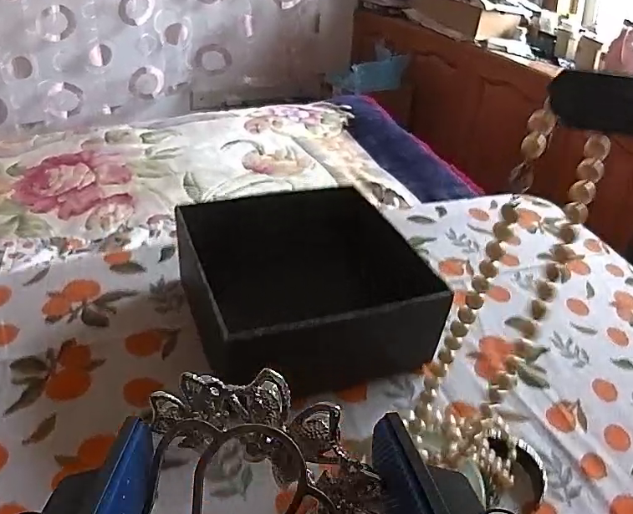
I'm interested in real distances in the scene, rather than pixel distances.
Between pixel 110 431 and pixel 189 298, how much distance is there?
0.347ft

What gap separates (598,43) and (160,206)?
150.3 centimetres

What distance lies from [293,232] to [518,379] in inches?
7.06

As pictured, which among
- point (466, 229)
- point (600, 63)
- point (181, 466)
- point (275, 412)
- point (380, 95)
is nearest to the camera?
point (275, 412)

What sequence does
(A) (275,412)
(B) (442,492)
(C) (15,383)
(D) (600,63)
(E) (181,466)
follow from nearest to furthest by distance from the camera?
(B) (442,492), (A) (275,412), (E) (181,466), (C) (15,383), (D) (600,63)

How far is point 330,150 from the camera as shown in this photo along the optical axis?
1.273 metres

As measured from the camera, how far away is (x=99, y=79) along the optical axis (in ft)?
6.028

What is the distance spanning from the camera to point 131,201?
0.966m

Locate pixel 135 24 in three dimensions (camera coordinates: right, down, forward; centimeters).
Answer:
(-68.7, -93.0, 178.9)

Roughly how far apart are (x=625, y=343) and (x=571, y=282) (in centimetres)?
7.6

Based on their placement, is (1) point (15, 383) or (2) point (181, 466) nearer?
(2) point (181, 466)

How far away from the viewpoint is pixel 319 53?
86.00 inches

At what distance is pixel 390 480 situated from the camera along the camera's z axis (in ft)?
0.337

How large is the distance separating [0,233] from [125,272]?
2.227ft

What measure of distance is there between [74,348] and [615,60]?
1712 millimetres

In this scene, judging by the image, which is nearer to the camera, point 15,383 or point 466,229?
point 15,383

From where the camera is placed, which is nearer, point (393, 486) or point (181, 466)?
point (393, 486)

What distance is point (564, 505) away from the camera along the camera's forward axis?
0.745 feet

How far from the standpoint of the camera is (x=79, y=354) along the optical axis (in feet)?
0.916

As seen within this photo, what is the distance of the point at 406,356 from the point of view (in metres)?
0.286

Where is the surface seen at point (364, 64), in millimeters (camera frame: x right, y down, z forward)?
(193, -727, 1849)

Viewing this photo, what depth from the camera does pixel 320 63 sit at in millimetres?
2212

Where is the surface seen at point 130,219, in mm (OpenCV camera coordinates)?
(-347, -74, 918)
